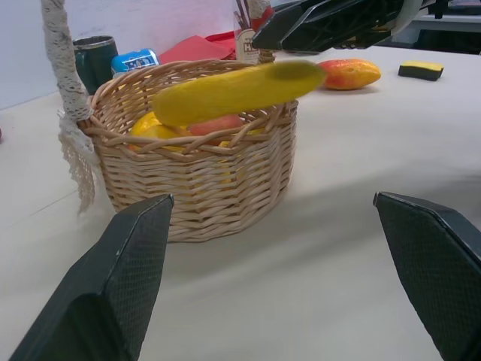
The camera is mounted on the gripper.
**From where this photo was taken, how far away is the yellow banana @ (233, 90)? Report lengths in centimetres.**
It's roughly 21.5 centimetres from the lens.

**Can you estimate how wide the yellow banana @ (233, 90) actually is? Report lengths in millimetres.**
Something like 31 millimetres.

